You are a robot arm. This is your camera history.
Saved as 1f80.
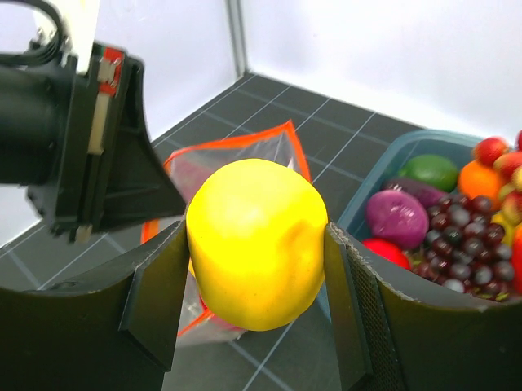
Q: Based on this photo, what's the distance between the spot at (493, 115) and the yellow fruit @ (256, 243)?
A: 0.606 meters.
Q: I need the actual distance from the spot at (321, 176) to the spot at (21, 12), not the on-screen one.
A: 0.504 meters.
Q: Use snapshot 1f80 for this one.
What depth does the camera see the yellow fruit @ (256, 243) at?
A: 0.123 meters.
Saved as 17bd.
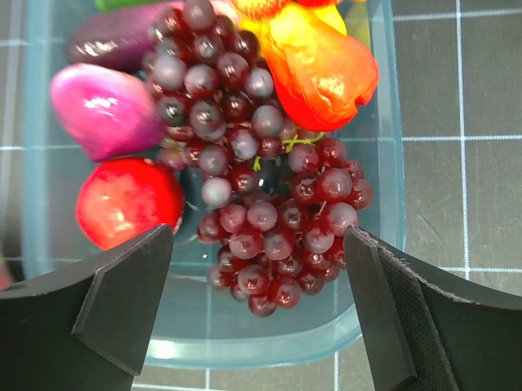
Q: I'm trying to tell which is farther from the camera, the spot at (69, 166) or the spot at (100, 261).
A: The spot at (69, 166).
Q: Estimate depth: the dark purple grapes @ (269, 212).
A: 0.208 meters.
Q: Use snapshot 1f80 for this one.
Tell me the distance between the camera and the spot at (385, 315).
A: 0.076 meters.
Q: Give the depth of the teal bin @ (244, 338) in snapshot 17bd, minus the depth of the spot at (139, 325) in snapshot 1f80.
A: 0.111 meters.
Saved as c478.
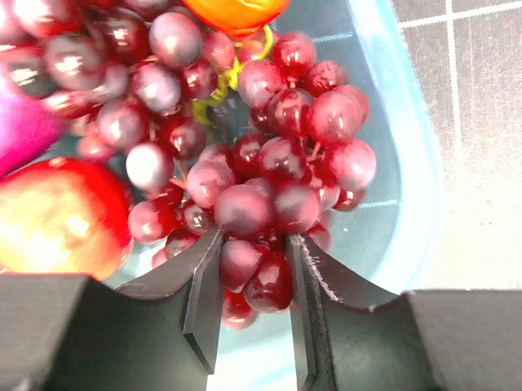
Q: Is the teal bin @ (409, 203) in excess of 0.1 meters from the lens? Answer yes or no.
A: Yes.
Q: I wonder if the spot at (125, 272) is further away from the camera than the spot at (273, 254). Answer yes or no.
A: Yes.
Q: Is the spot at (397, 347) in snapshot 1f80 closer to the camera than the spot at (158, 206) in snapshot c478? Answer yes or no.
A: Yes.
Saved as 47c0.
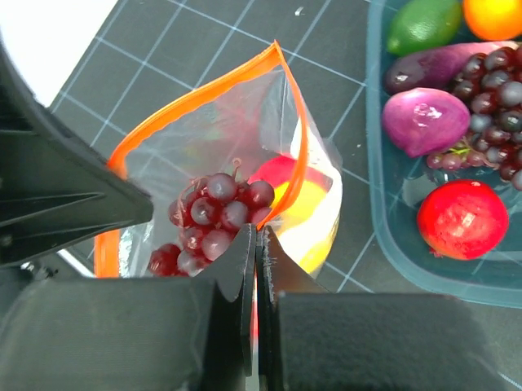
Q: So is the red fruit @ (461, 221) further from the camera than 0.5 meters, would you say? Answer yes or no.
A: No.
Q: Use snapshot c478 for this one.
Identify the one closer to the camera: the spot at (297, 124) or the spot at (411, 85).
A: The spot at (297, 124).
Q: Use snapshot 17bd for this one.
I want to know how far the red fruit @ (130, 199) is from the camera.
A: 0.217 meters.
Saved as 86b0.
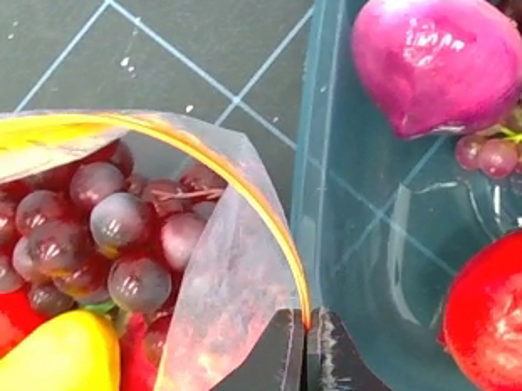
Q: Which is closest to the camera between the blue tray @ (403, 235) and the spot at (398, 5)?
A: The spot at (398, 5).
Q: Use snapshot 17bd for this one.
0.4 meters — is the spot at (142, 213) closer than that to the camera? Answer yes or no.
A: Yes.
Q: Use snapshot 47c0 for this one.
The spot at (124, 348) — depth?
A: 0.030 meters.
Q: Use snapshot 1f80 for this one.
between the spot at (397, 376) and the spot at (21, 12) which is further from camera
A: The spot at (21, 12).
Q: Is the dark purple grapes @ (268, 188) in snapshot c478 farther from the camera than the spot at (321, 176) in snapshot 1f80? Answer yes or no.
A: No.
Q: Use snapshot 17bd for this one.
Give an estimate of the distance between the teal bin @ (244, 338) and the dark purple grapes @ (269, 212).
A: 0.080 meters.
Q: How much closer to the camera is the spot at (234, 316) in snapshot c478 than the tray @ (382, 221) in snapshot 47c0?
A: 0.164 meters.
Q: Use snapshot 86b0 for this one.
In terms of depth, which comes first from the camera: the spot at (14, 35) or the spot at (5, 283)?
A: The spot at (5, 283).
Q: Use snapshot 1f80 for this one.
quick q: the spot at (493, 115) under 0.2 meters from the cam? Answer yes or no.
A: No.
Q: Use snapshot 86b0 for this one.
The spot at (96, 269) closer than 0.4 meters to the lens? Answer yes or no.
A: Yes.
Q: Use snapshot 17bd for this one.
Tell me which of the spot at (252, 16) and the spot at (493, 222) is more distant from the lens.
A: The spot at (493, 222).
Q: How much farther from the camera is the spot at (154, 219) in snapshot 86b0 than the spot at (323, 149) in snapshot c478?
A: 0.098 meters.
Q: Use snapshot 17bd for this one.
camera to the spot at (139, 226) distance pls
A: 0.218 meters.
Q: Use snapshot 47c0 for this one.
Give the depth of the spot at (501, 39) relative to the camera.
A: 0.336 meters.
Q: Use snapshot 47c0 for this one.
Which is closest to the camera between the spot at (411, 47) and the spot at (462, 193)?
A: The spot at (462, 193).
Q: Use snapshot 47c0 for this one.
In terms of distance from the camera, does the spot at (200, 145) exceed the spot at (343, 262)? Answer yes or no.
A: No.
